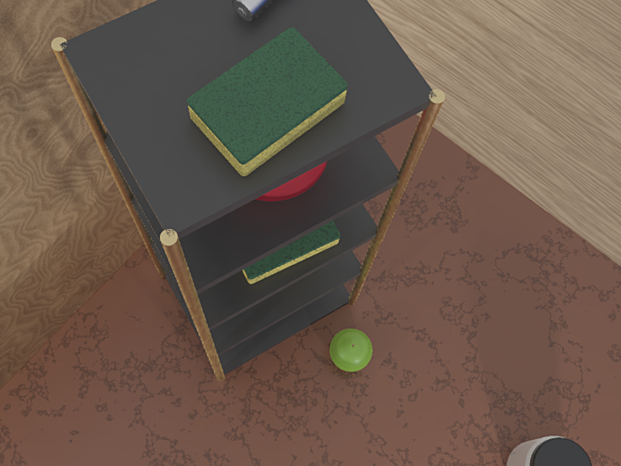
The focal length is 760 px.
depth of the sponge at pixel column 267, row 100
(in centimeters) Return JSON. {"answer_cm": 53.2}
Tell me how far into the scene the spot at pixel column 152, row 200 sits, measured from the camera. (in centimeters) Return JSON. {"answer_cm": 53.1}
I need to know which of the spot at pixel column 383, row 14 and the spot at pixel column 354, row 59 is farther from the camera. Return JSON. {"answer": "spot at pixel column 383, row 14"}
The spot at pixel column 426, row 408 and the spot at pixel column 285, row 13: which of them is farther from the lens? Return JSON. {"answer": "spot at pixel column 426, row 408"}
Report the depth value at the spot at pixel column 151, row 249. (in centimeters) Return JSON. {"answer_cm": 101.1}
